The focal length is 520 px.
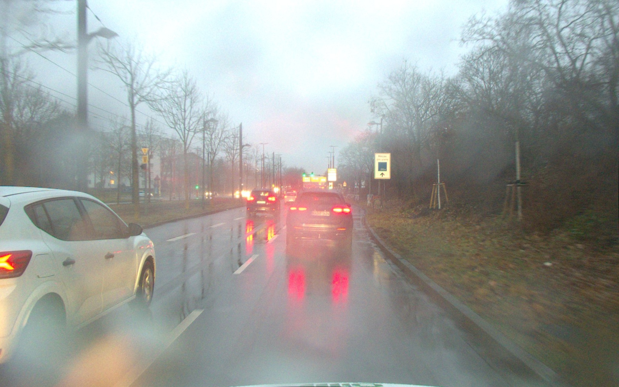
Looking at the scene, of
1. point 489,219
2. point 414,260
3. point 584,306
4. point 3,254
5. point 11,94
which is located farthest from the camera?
point 489,219

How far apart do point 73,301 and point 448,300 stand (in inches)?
186

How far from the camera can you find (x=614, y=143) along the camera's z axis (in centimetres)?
1133

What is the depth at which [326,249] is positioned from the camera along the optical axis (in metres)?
13.6

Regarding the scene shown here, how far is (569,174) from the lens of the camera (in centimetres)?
1294

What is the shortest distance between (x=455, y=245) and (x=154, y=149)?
19174 mm

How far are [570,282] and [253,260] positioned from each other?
254 inches

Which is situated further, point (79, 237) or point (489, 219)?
point (489, 219)

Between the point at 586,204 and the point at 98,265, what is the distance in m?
11.6

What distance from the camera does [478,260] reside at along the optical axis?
11088 mm

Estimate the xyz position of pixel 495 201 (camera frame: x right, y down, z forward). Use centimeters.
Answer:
(597, 35, 1720)

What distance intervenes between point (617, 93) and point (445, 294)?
21.4 feet

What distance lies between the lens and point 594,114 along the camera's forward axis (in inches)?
468

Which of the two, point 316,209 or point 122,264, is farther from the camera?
point 316,209

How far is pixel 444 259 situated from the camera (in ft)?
36.4

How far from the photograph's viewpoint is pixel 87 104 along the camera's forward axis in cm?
1642

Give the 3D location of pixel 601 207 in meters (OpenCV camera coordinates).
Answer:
(6.21, 0.35, 11.25)

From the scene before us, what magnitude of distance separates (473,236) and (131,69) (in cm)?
1562

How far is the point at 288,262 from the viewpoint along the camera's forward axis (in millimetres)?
13566

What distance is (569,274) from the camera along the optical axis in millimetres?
8514

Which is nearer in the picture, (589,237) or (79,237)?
(79,237)

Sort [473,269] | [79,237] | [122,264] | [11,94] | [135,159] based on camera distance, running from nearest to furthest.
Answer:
[79,237] → [122,264] → [473,269] → [11,94] → [135,159]

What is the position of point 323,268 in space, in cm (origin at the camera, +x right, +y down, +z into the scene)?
(23, 195, 1360)
